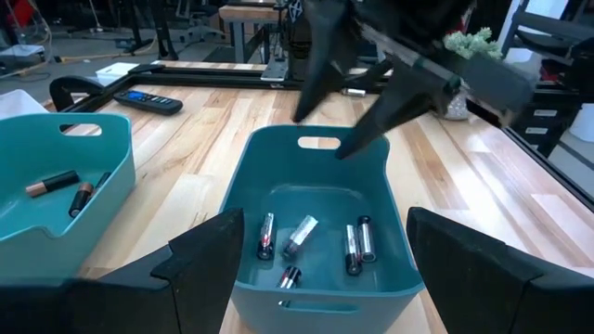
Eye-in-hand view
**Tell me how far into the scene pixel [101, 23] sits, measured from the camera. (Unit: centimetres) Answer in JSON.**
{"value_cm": 441.4}

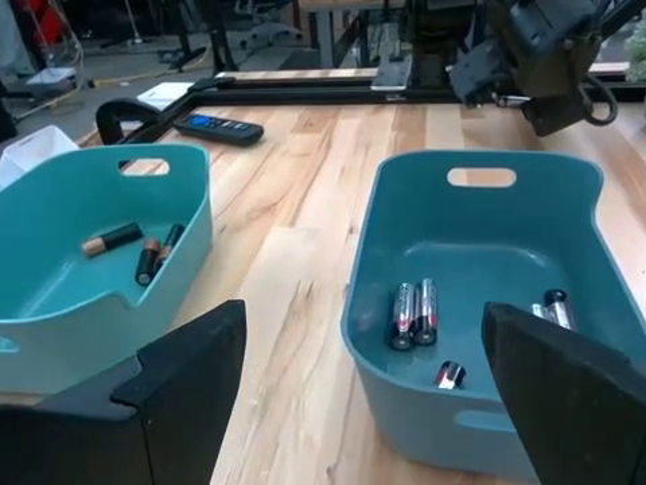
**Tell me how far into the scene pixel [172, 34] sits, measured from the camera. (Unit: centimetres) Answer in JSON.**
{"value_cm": 486.8}

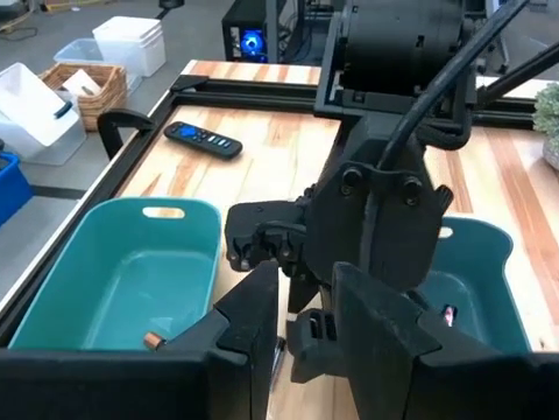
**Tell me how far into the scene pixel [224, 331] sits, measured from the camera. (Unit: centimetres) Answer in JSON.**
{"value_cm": 6.4}

